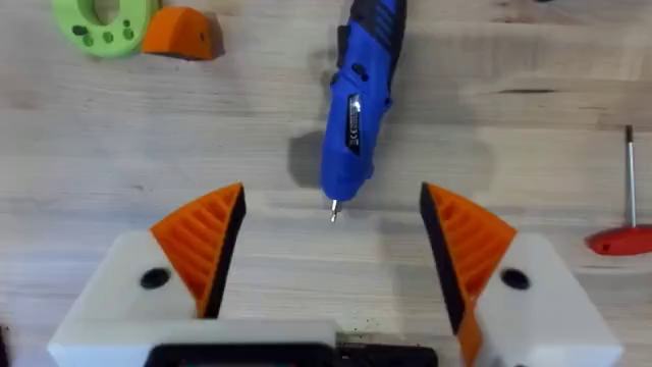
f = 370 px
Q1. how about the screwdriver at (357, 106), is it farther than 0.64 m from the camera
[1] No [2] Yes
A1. 1

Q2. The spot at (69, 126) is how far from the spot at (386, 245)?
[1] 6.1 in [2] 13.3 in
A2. 2

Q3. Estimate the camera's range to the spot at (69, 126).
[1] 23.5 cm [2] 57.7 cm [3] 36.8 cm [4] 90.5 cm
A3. 3

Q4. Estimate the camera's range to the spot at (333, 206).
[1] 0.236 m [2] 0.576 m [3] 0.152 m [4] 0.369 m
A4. 4

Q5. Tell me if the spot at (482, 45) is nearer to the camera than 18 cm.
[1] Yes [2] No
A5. 2

